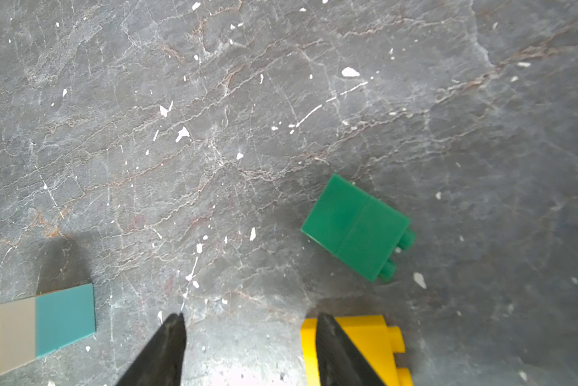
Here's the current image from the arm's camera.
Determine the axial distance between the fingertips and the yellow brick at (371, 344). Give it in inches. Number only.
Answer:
0.4
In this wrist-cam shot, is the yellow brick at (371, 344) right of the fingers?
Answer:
yes
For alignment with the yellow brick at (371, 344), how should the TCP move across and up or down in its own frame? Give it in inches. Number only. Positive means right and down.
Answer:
2.0, 0.9
